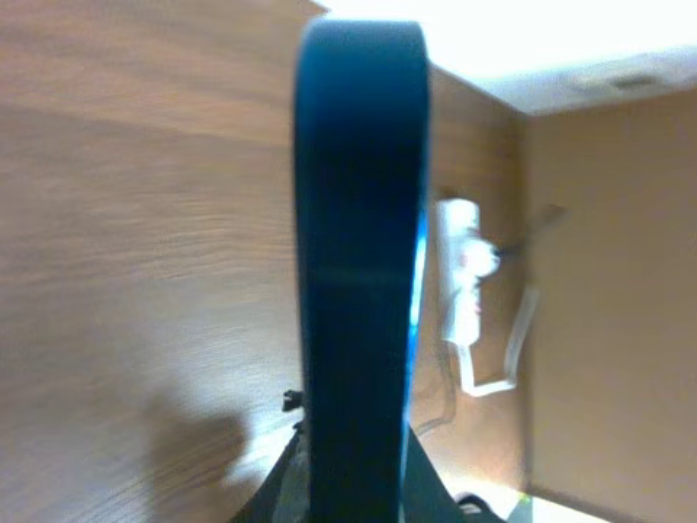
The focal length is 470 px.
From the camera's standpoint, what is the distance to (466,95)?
747mm

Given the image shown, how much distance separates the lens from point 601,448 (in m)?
0.93

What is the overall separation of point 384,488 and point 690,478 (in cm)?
105.0

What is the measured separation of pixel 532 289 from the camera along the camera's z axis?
1006mm

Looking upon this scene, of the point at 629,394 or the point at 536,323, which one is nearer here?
the point at 629,394

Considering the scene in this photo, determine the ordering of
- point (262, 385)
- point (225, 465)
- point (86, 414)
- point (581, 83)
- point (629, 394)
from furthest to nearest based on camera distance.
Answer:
1. point (629, 394)
2. point (581, 83)
3. point (262, 385)
4. point (225, 465)
5. point (86, 414)

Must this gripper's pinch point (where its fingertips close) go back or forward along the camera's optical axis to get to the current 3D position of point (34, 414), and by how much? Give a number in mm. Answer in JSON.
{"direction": "forward", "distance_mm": 176}

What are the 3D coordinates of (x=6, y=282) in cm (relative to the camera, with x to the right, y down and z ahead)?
(-18.7, 1.2, 26.1)

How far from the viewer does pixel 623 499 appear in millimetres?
912

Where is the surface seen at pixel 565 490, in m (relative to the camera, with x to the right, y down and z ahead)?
(0.465, 0.490, 0.987)

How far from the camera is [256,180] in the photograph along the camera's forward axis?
401 millimetres

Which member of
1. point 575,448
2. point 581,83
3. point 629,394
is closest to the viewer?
point 581,83

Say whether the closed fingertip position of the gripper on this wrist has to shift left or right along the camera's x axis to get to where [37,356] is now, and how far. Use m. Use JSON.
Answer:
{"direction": "left", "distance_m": 0.180}

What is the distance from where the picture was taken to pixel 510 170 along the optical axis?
2.979 ft

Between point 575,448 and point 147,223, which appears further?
point 575,448

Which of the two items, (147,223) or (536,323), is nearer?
(147,223)

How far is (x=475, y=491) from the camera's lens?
0.78 m

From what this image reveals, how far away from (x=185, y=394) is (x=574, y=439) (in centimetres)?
90.3

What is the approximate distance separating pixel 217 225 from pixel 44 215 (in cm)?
12.0

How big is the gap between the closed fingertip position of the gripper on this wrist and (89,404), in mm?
263

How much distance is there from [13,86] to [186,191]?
117 mm

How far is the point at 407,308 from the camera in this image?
0.172 ft

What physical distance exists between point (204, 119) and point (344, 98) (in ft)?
1.13

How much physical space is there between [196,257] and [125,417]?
11.9cm

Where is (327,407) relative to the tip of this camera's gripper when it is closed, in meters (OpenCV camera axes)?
(-0.005, -0.016, -0.036)

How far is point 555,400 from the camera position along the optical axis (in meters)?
0.99

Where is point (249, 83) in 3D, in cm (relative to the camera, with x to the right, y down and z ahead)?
(-8.3, -14.8, 39.5)
